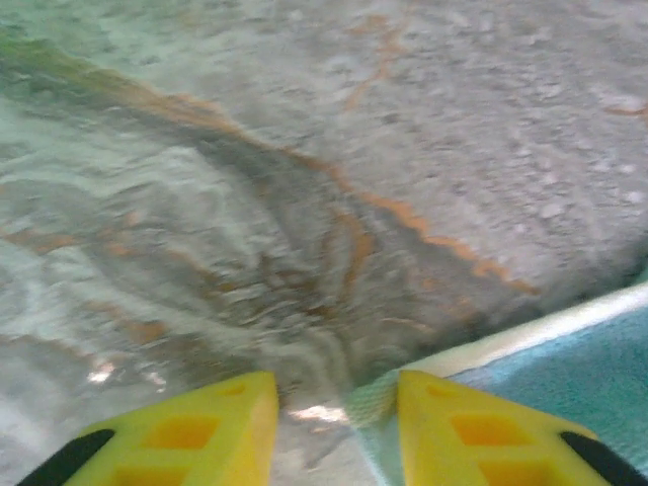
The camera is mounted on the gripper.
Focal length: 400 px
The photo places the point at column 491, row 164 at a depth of 3.6 in.
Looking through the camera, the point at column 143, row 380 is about 3.5 in away.
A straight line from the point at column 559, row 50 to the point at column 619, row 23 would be 0.6 in long.
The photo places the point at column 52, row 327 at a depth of 3.3 in.
